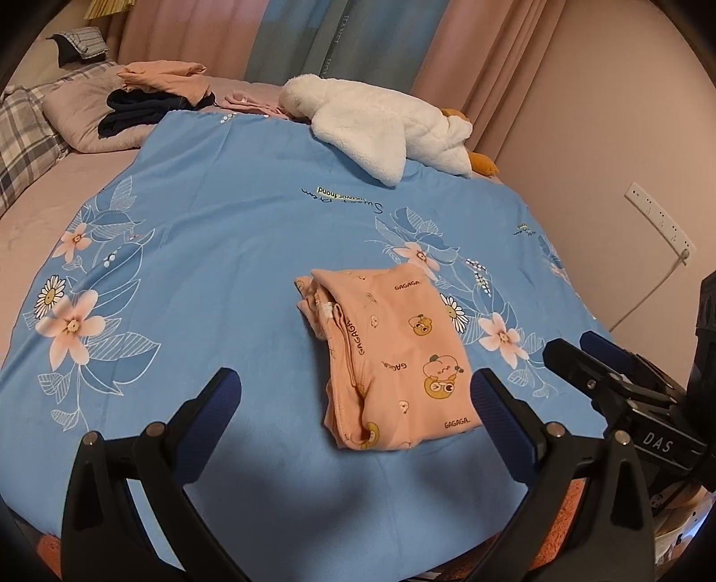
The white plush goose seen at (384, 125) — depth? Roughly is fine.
Close to 22 in.
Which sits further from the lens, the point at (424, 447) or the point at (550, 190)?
The point at (550, 190), by depth.
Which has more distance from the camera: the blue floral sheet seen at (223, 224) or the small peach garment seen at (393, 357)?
Looks like the blue floral sheet.
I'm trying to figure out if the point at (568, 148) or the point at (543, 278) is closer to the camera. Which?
The point at (543, 278), it seems.
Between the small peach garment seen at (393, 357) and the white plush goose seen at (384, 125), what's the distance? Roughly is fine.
21 in or so.
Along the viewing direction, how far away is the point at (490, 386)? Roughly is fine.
4 in, roughly.
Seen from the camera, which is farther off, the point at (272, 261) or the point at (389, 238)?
The point at (389, 238) is farther.
